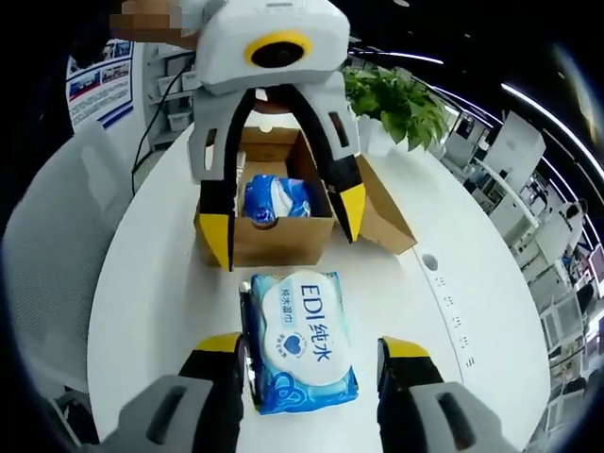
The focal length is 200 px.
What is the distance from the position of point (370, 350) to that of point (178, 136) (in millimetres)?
2651

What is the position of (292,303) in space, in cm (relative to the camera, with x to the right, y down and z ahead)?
(-1.6, 5.3, 17.2)

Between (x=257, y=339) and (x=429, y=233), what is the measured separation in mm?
410

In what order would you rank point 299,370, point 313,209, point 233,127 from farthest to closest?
point 313,209
point 299,370
point 233,127

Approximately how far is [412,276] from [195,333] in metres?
0.334

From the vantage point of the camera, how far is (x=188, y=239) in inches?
10.28

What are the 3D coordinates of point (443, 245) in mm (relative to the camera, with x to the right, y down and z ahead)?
(300, 4, 379)

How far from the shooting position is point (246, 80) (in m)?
0.079

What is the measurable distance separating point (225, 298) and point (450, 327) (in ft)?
1.148

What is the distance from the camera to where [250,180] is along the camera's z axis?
1.220 feet

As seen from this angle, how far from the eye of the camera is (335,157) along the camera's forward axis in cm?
12.0

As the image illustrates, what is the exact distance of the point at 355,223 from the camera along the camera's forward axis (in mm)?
145

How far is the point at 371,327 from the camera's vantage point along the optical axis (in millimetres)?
237

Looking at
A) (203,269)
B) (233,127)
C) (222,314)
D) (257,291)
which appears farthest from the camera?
(203,269)

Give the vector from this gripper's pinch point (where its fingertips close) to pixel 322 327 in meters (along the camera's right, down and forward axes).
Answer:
(-0.001, 0.017, 0.034)

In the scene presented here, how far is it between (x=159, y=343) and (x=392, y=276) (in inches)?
13.55

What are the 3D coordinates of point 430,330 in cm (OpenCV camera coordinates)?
(18.6, 13.4, 24.6)

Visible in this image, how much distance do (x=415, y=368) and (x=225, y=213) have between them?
134 millimetres

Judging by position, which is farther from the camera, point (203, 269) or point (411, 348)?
point (203, 269)

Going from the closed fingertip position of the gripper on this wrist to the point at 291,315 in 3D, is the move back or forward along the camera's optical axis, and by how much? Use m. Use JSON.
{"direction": "forward", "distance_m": 0.036}

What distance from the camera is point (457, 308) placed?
280 millimetres

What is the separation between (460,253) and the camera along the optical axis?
381mm

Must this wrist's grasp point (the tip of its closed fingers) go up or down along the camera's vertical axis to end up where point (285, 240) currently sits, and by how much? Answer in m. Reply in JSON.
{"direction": "up", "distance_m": 0.060}

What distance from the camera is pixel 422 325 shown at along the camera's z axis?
0.820ft

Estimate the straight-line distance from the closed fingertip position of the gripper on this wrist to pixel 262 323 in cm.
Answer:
6.3

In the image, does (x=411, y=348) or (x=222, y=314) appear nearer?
(x=411, y=348)
